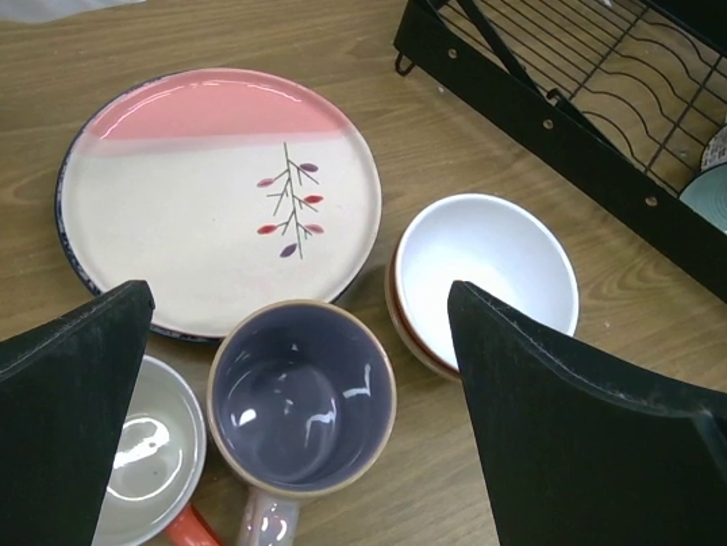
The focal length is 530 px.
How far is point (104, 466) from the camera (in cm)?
12.0
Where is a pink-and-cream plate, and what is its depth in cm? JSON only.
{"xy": [223, 187], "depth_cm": 35.9}
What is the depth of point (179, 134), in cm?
37.4
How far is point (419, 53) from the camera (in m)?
0.459
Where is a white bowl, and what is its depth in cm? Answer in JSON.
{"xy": [481, 241], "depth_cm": 35.6}
